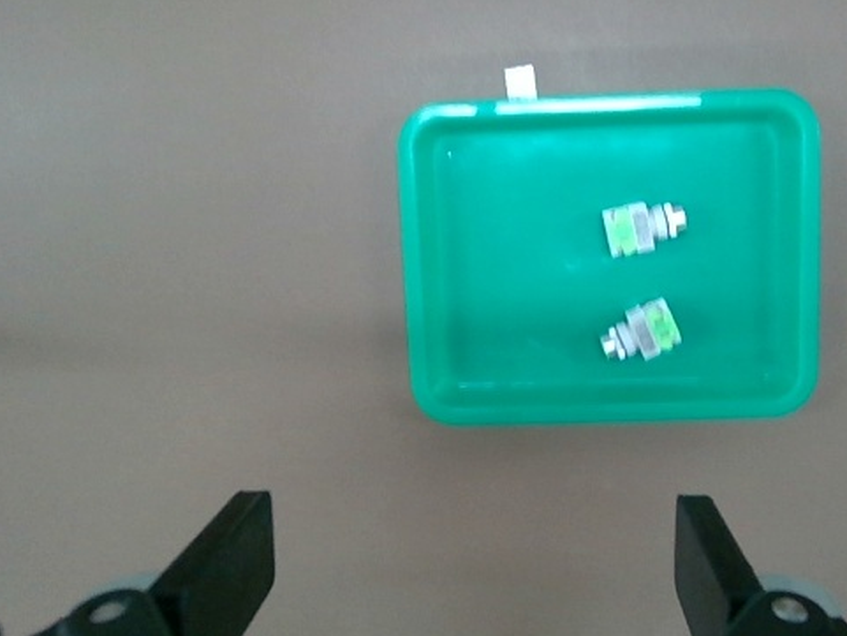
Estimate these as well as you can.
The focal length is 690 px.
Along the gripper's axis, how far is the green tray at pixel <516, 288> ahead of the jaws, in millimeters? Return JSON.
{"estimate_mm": 416}
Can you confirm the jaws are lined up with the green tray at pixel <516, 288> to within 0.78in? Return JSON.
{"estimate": true}
